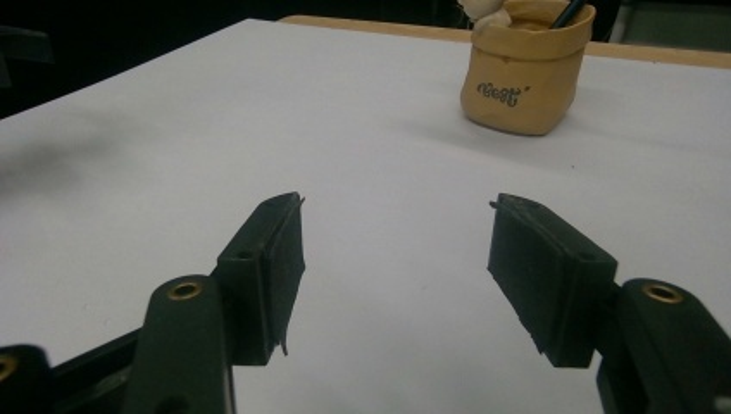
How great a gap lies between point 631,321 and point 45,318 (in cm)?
28.0

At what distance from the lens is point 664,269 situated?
0.603 ft

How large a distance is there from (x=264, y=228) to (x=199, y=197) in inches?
8.96

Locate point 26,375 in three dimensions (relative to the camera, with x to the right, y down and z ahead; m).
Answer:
(-0.048, 0.024, 0.054)

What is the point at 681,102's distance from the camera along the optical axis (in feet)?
0.95

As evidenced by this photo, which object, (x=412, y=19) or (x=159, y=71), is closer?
(x=159, y=71)

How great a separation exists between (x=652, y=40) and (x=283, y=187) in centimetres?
165.5

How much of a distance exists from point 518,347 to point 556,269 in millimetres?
109

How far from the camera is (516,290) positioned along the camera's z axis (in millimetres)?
90

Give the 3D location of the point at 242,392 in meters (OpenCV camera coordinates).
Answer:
(-0.055, 0.084, 0.168)

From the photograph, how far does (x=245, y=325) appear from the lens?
7.3 centimetres

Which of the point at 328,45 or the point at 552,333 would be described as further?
the point at 328,45

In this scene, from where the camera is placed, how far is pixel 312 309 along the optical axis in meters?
0.20

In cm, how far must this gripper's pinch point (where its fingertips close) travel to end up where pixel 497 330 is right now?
9.5

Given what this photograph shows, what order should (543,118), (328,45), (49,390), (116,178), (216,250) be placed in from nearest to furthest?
(49,390) → (216,250) → (543,118) → (116,178) → (328,45)

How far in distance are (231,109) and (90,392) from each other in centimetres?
37.0

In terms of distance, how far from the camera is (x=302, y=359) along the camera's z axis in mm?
176

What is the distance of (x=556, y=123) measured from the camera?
277mm

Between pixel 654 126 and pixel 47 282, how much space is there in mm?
428

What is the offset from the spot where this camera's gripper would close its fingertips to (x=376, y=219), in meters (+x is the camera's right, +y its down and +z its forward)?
(-0.001, 0.002, 0.127)

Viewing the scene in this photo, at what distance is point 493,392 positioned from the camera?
0.505 feet

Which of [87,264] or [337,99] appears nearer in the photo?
[87,264]

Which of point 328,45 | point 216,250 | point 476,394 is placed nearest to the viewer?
point 476,394

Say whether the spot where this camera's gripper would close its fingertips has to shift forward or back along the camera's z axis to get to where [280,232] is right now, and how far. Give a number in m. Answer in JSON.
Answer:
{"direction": "back", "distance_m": 0.031}

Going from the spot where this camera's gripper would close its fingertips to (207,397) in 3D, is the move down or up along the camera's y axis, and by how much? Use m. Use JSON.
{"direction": "down", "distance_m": 0.017}

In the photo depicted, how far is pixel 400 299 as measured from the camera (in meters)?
0.19

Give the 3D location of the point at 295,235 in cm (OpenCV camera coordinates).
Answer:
(-1.7, 0.7, 9.3)
